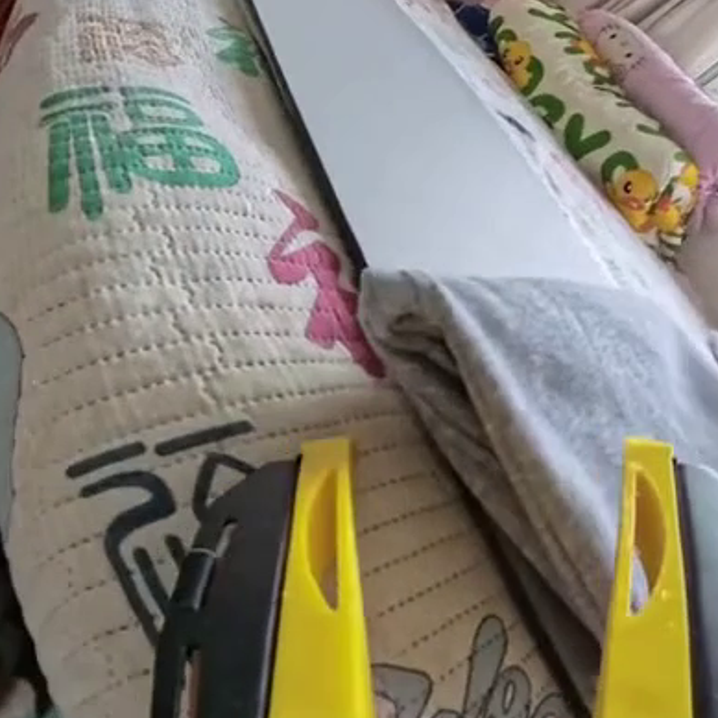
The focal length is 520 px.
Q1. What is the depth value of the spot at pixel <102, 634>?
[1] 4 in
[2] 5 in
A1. 2

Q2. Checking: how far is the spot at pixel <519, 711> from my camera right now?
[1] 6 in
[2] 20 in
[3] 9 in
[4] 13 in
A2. 1

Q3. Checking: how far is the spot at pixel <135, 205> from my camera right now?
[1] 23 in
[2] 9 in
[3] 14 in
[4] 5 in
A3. 2

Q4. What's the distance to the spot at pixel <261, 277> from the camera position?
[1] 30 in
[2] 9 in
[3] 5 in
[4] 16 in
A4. 2

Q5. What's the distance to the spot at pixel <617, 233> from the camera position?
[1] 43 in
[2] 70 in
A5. 1

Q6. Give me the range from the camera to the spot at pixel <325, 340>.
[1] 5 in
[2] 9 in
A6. 2

